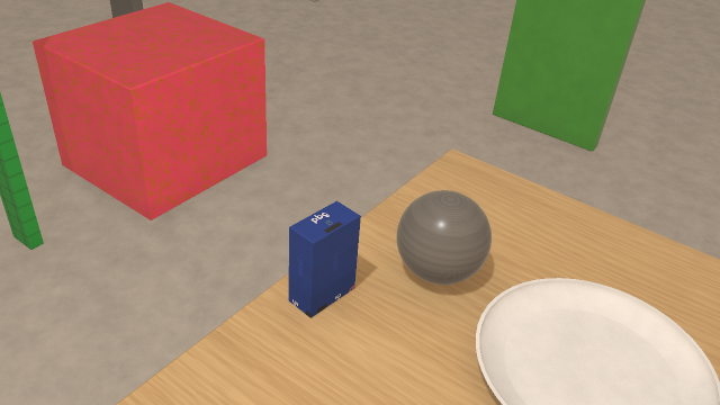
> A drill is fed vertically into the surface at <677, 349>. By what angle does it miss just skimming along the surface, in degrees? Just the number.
65
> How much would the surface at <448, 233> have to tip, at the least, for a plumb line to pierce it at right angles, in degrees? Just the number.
48
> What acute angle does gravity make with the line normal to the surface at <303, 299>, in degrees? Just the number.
90
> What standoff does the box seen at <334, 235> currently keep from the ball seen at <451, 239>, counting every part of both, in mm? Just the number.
32
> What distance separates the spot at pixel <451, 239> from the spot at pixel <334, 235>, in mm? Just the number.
78
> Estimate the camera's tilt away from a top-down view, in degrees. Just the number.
54
